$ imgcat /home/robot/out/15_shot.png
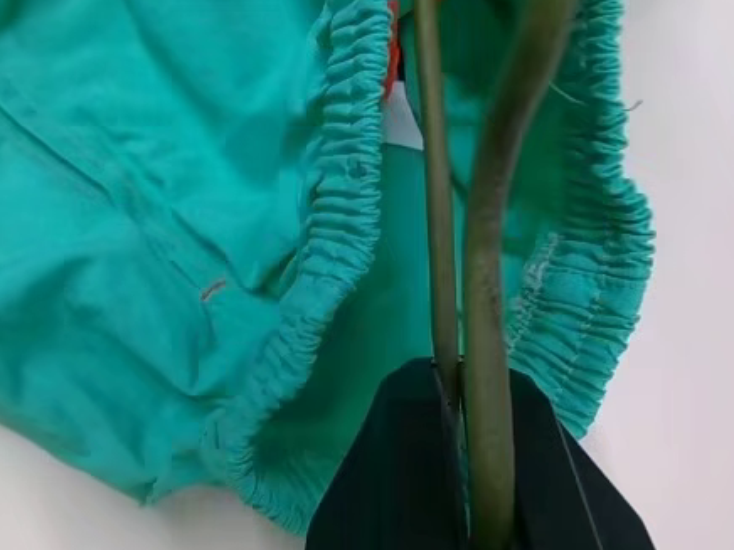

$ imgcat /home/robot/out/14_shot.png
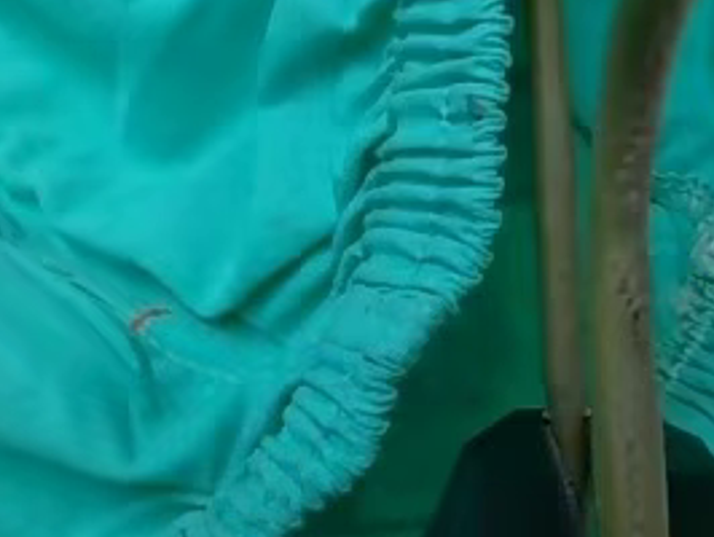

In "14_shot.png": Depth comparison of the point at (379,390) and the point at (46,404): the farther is the point at (46,404).
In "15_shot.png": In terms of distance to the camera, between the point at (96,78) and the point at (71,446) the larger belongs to the point at (96,78).
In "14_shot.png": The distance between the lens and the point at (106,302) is 11.9 centimeters.
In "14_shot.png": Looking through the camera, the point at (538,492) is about 6.9 centimeters away.
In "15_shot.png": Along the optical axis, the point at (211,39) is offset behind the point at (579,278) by 3.9 centimeters.
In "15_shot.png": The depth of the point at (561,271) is 11.3 centimeters.
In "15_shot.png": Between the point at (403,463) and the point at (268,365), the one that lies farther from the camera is the point at (268,365).
